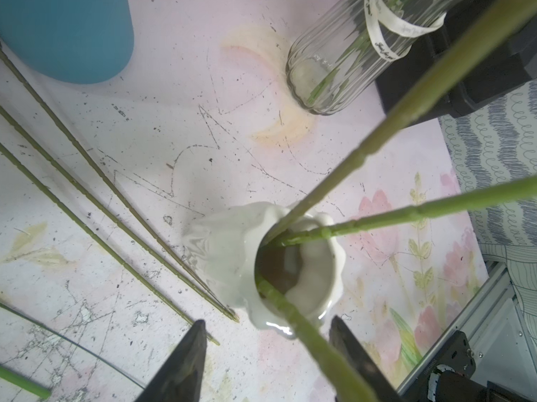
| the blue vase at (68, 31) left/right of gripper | Left |
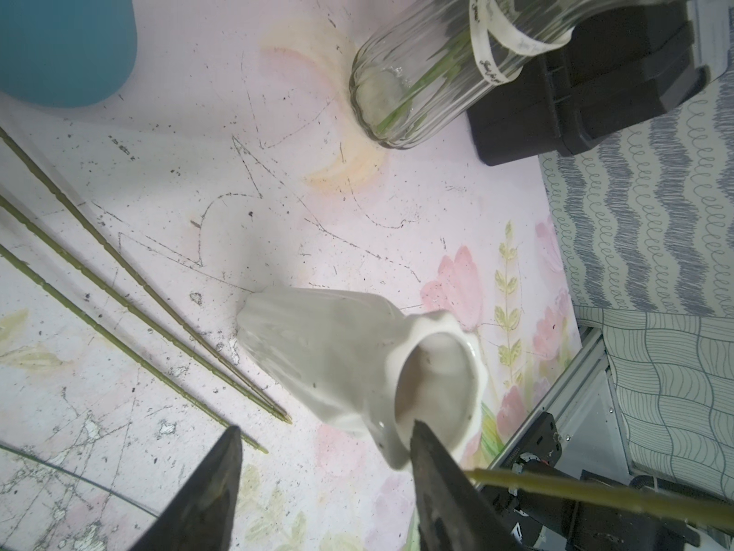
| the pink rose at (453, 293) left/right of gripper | Right |
